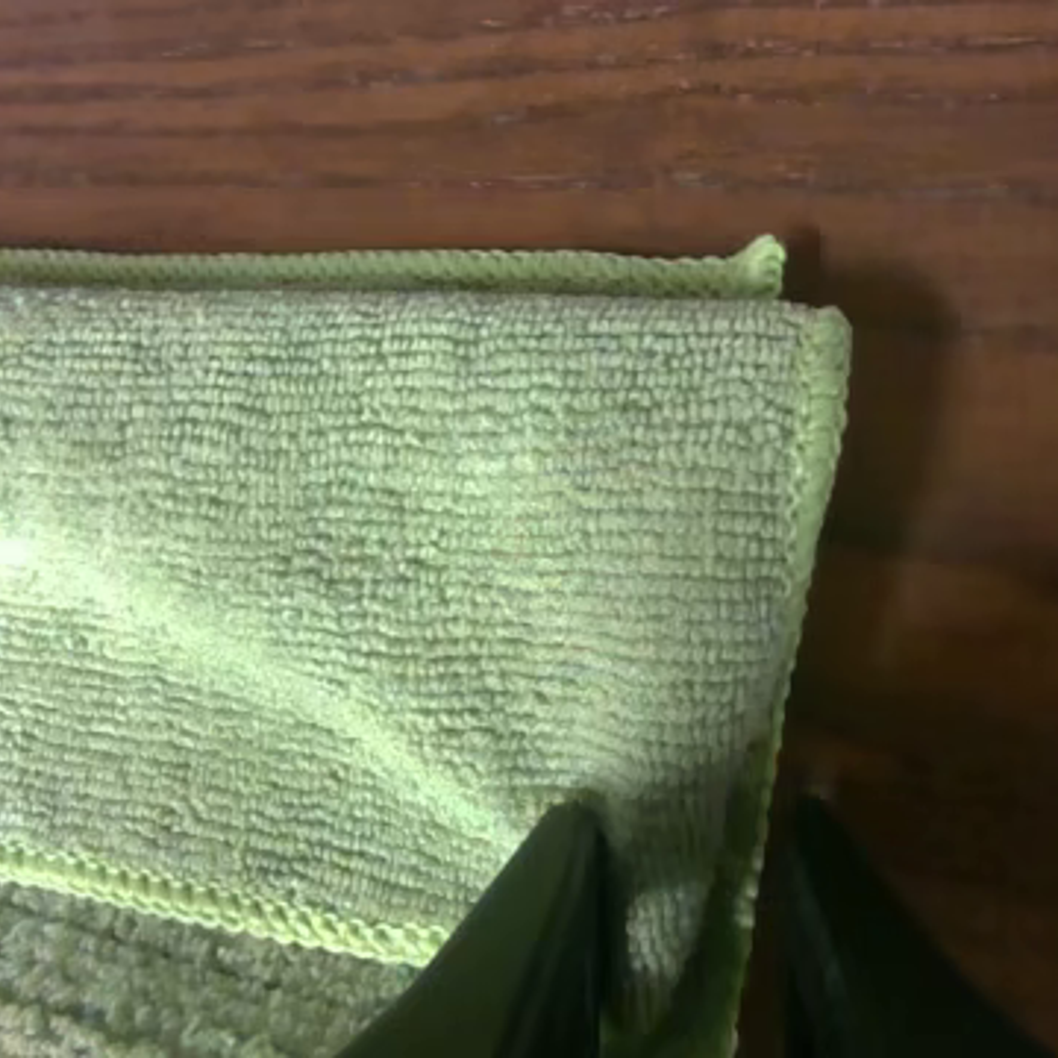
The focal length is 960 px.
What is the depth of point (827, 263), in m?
0.114
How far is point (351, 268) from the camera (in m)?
0.132
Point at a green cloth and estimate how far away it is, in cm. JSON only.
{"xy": [277, 556], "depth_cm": 10.9}
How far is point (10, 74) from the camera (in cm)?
15.8
